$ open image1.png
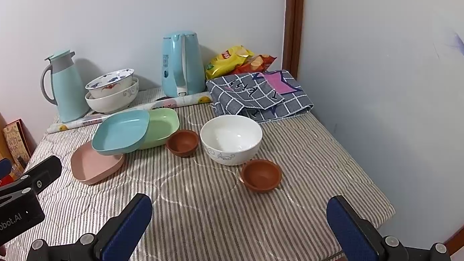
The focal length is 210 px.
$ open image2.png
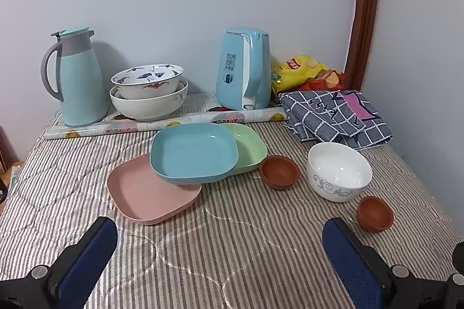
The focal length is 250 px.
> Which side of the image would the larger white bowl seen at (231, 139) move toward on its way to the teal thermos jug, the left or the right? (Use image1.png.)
left
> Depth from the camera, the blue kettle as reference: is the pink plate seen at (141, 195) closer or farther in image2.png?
closer
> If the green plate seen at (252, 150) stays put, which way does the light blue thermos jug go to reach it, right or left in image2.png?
right
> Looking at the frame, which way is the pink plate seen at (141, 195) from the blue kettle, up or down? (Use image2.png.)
down
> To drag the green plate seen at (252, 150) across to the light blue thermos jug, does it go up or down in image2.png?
up
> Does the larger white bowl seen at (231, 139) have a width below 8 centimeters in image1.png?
no
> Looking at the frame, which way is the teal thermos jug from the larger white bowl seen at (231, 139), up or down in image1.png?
up
